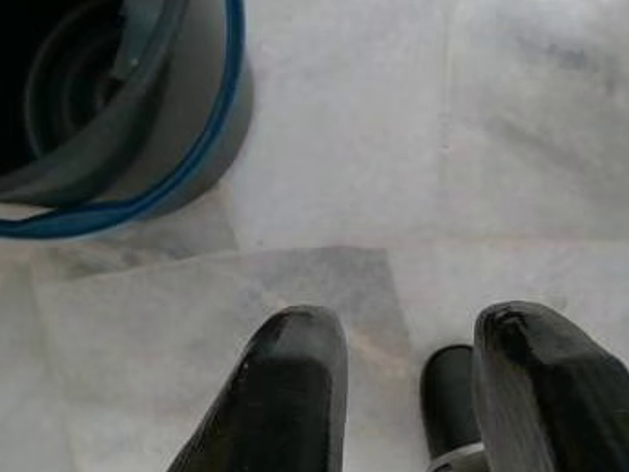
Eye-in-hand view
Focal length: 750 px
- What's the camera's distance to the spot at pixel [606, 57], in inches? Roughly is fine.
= 25
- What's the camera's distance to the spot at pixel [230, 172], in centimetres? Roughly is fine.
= 68
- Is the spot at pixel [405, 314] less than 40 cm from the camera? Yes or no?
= No
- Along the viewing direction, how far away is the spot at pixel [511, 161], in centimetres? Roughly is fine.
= 64
